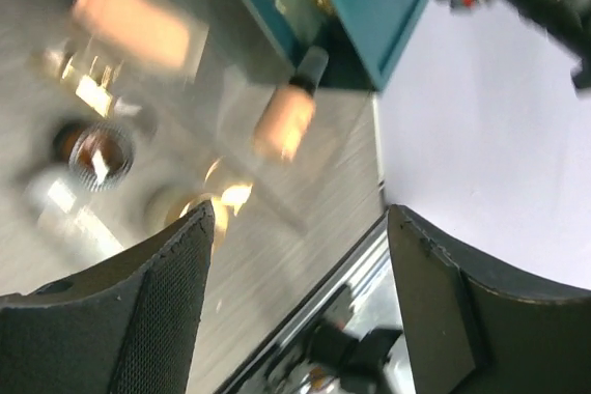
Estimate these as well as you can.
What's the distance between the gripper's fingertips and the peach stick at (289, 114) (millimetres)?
165
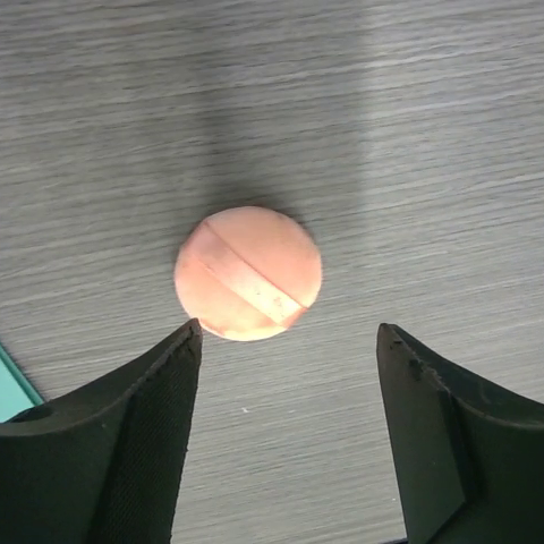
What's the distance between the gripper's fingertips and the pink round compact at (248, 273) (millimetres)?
33
